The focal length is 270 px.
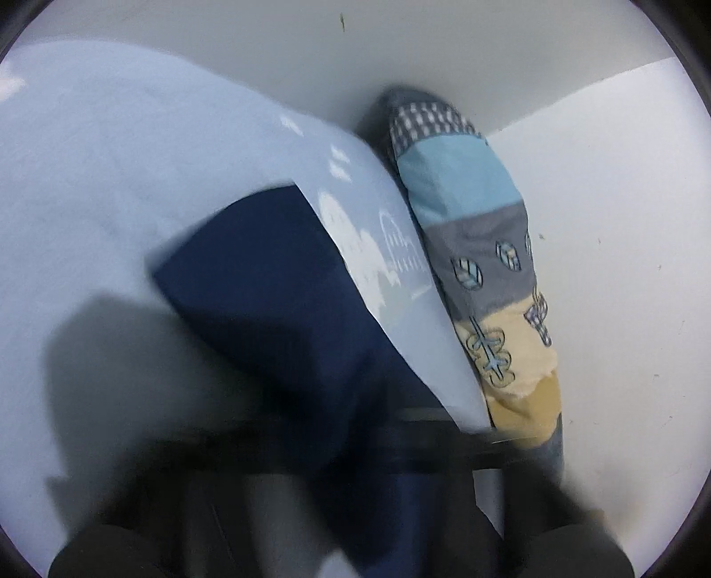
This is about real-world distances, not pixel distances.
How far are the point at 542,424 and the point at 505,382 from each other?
4.69 inches

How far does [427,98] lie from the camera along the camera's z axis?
0.323 meters

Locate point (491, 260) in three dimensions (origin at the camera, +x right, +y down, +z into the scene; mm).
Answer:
(196, -39, 318)

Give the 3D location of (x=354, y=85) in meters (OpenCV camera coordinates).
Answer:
(0.016, -0.275, 0.292)

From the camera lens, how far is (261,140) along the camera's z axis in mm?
138

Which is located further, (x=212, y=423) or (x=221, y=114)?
(x=221, y=114)

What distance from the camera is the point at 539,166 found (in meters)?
0.623

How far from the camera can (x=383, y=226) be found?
0.248m

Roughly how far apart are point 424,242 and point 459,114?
225 millimetres

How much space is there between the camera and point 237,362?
81mm

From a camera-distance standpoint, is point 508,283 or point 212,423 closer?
point 212,423

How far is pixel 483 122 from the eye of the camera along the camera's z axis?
1.839 ft

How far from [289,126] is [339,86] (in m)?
0.184

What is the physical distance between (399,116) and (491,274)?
262mm

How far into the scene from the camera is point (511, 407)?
34.5 cm

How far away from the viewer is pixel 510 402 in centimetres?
34.5

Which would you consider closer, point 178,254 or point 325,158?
point 178,254

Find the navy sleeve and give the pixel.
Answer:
[284, 293]
